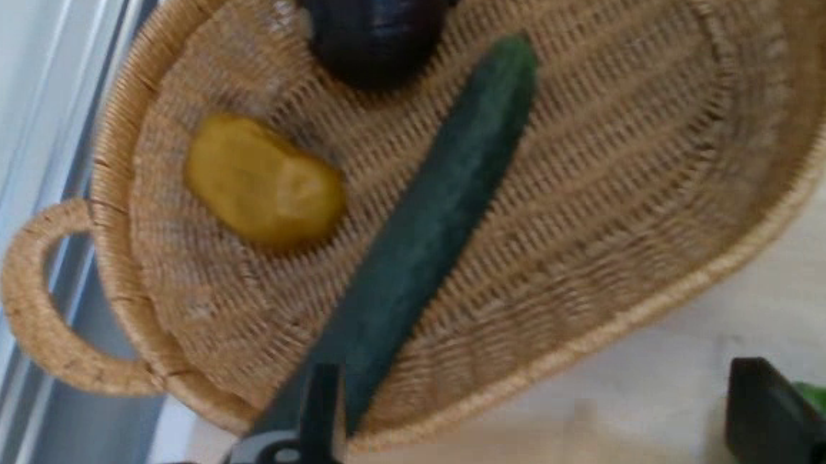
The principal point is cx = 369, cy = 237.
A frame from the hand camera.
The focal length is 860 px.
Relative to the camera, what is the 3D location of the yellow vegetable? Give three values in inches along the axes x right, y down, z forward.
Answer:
-2.1, -1.1, 16.9
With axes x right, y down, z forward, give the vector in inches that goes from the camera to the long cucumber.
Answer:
1.1, -0.2, 15.1
